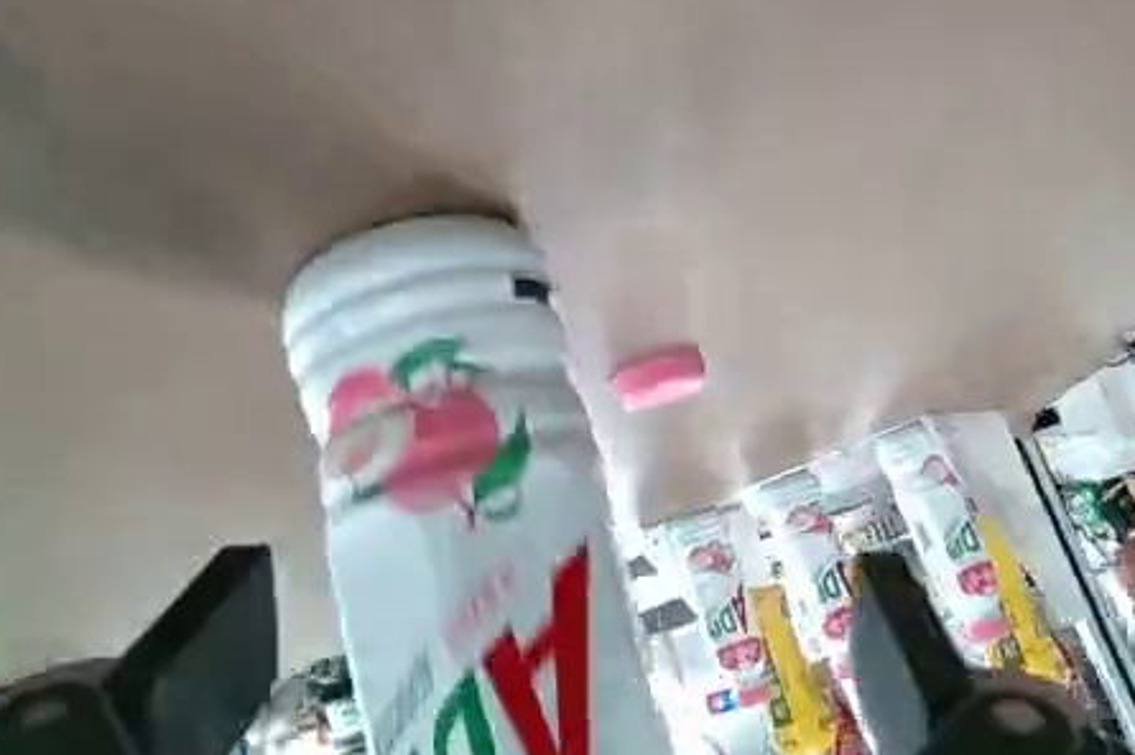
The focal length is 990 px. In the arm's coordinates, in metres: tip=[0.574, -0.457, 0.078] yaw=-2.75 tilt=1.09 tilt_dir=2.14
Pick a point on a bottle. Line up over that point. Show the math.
Bottle: at (468, 564)
Where the gripper would land: (438, 116)
Error right in the image ≈ -0.020 m (as if seen from straight overhead; perspective puts the point's pixel right of the landing spot)
Error up in the image ≈ -0.039 m
Image right, in the arm's axes = (cos(yaw), sin(yaw)) = (cos(-2.75), sin(-2.75)) = (-0.924, -0.382)
Image up, in the arm's axes = (-sin(yaw), cos(yaw)) = (0.382, -0.924)
Move = error right * image right + error up * image up = -0.020 * (-0.924, -0.382) + (-0.039) * (0.382, -0.924) = (0.004, 0.044) m
Target = tip + move = (0.574, -0.457) + (0.004, 0.044) = (0.578, -0.413) m
Length of the move = sqrt(0.004^2 + 0.044^2) = 0.044 m
Already lined up (within 0.02 m)? 0.044 >= 0.02, so no
